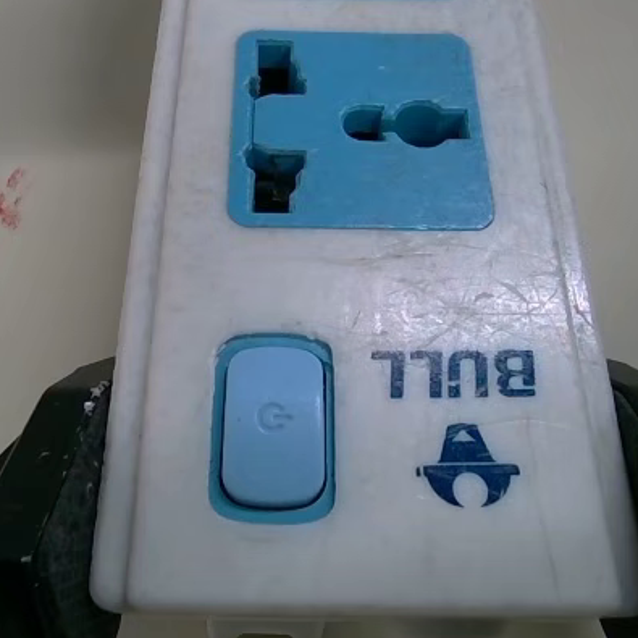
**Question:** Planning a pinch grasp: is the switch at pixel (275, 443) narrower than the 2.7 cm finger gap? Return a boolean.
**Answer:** True

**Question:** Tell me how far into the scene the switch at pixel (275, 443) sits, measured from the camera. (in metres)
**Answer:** 0.069 m

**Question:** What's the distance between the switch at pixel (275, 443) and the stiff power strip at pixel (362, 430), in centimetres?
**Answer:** 1.0 cm

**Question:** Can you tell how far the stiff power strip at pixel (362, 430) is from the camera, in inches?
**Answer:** 2.7 in

